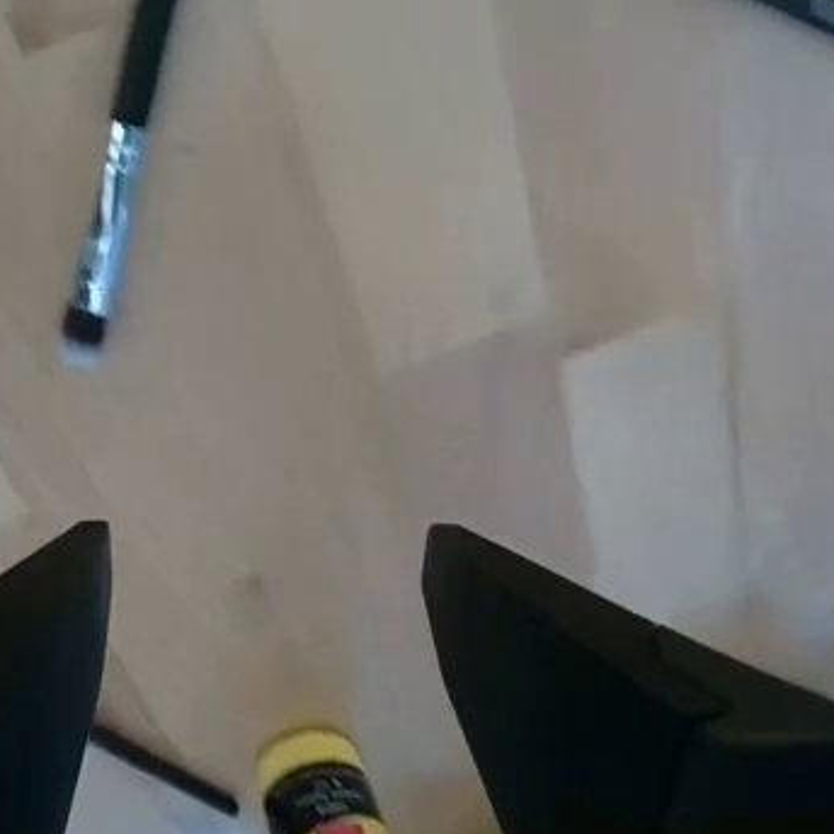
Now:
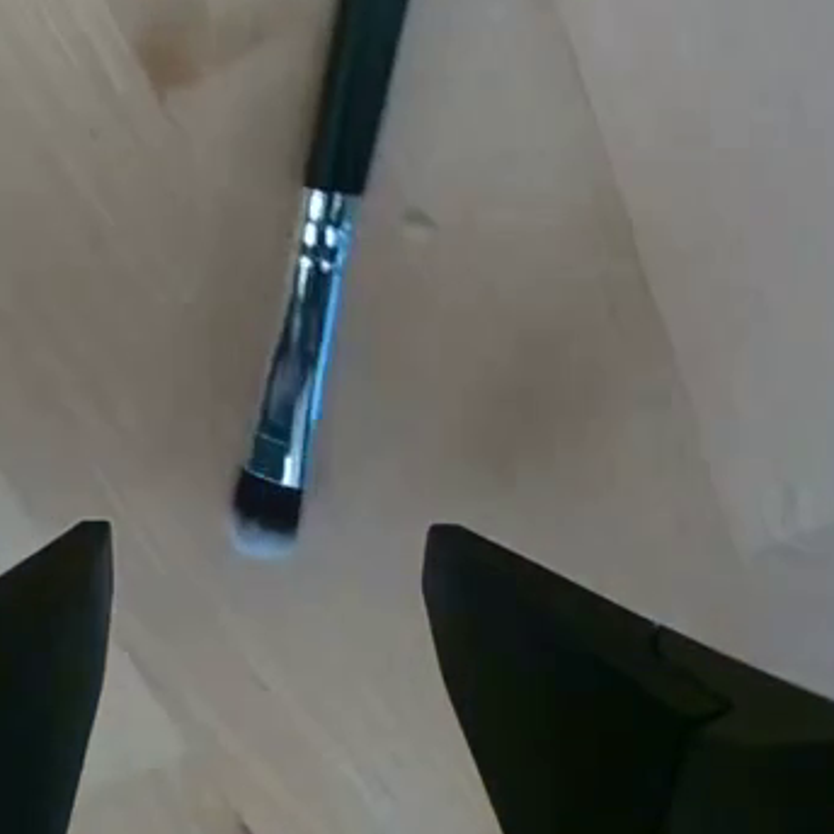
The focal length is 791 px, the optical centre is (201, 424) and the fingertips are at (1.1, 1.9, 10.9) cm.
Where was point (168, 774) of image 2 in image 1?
[11, 529]
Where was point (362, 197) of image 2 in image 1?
[145, 129]
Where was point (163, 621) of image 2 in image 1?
[9, 411]
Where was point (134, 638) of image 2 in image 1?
out of view
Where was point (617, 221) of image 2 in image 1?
[296, 143]
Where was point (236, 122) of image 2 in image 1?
[70, 74]
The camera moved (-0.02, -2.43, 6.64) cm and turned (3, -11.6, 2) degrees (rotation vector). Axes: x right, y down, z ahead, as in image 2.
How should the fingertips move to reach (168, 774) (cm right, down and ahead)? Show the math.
In image 1: (11, 529)
Lens distortion: small
With the camera's turn undone = (11, 529) rotated by (-3, 11.6, -2) degrees = (178, 572)
Shift in y = 572 - 774 = -202 px
Pixels from centre = 572 - 424 = 148 px
Depth = (focal length · move down - pixels from centre · move ahead) / shift = (791 · (-2.43) - 148 · 6.64) / (-202) = (-1922.13 - 982.72) / (-202) = -2904.85 / (-202) = 14.4 cm
Right of the camera = (x - centre x) · depth / focal length = (168 - 201) · 14.4 / 791 = -0.6 cm
Down from the camera = (y - centre y) · depth / focal length = (774 - 424) · 14.4 / 791 = 6.4 cm
Offset = (right, down, depth) - fingertips = (-0.6, 6.4, 14.4) - (1.1, 1.9, 10.9) = (-1.7, 4.5, 3.5) cm
Between the fingers? no
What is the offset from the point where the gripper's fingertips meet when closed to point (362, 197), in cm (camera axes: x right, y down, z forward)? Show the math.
In image 1: (145, 129)
Lens distortion: small
With the camera's turn undone = (145, 129) rotated by (-3, 11.6, -2) degrees = (296, 173)
Shift in x = 296 - 362 = -66 px
Pixels from centre = 296 - 201 = 95 px
Depth = (focal length · move right - pixels from centre · move ahead) / shift = (791 · (-0.02) - 95 · 6.64) / (-66) = (-15.82 - 630.8) / (-66) = -646.62 / (-66) = 9.8 cm
Right of the camera = (x - centre x) · depth / focal length = (362 - 201) · 9.8 / 791 = 2.0 cm
Down from the camera = (y - centre y) · depth / focal length = (197 - 424) · 9.8 / 791 = -2.8 cm
Offset = (right, down, depth) - fingertips = (2.0, -2.8, 9.8) - (1.1, 1.9, 10.9) = (0.9, -4.7, -1.1) cm
Between the fingers? no
